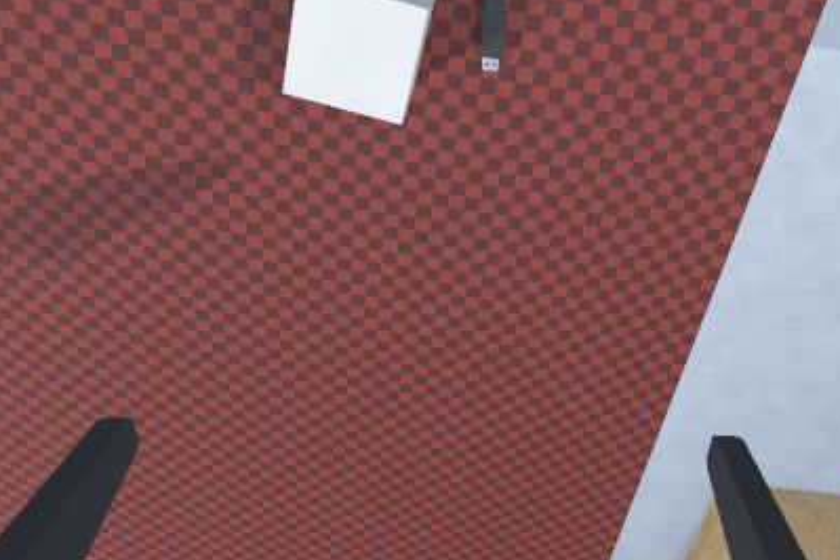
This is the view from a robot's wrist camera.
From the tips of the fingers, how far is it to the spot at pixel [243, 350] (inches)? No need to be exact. 14
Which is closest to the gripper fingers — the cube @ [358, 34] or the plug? cube
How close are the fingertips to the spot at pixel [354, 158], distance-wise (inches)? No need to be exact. 11
